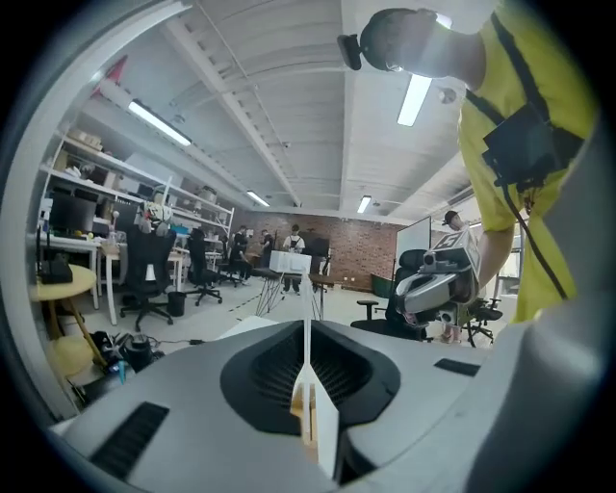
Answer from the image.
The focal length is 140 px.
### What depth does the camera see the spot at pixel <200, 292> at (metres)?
2.081m.

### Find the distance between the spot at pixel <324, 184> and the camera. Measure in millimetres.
3801mm.

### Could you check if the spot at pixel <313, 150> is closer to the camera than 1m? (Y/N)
N.

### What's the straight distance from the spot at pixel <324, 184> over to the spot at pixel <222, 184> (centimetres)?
309.3cm.

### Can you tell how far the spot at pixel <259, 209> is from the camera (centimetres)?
524.8cm.

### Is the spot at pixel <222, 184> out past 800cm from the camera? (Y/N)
N.

